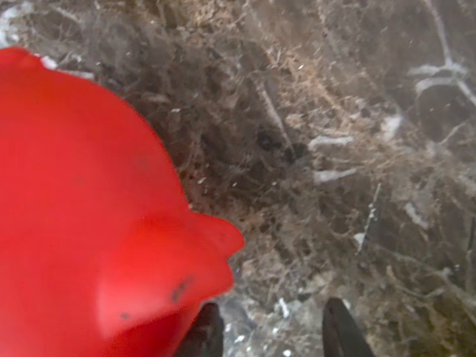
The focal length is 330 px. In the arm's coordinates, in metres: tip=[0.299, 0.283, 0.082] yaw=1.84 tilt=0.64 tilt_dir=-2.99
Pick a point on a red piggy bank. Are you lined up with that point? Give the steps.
Red piggy bank: pixel (16, 261)
Going straight down, the gripper lands at: (261, 268)
Error right in the image ≈ -0.055 m
Error up in the image ≈ 0.021 m
Image right, in the arm's axes = (cos(yaw), sin(yaw)) = (cos(1.84), sin(1.84)) = (-0.266, 0.964)
Image up, in the arm's axes = (-sin(yaw), cos(yaw)) = (-0.964, -0.266)
Move = error right * image right + error up * image up = -0.055 * (-0.266, 0.964) + 0.021 * (-0.964, -0.266) = (-0.006, -0.059) m
Target = tip + move = (0.299, 0.283) + (-0.006, -0.059) = (0.293, 0.224) m
Length of the move = sqrt((-0.006)^2 + (-0.059)^2) = 0.059 m
Lined up (within 0.02 m)? 0.059 >= 0.02, so no
